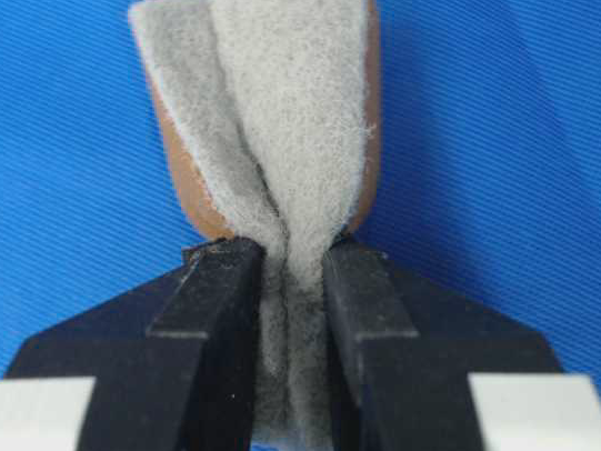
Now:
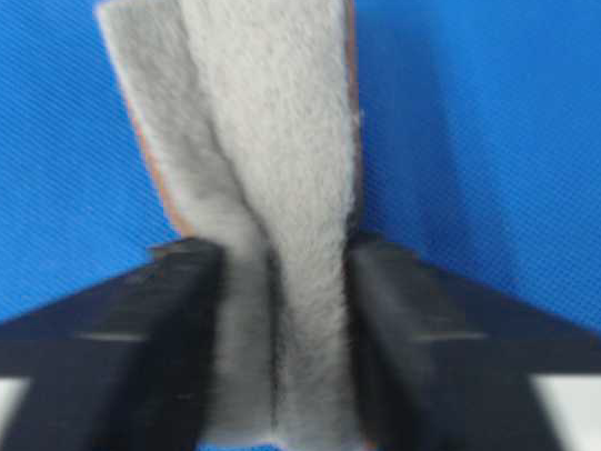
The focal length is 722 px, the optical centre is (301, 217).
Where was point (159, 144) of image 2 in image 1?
moved
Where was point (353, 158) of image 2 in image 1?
moved
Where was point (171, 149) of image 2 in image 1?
moved
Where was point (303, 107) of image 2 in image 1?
moved
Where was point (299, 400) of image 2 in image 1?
moved
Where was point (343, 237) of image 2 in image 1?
moved
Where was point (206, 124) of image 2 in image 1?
moved
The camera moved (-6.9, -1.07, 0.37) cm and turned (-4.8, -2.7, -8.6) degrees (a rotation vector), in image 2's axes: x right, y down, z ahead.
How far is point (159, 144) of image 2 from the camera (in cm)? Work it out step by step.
In image 1: it moved, so can't triangulate
Depth: about 15.6 cm
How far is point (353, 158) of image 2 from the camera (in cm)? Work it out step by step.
In image 1: it moved, so can't triangulate
Depth: about 15.2 cm
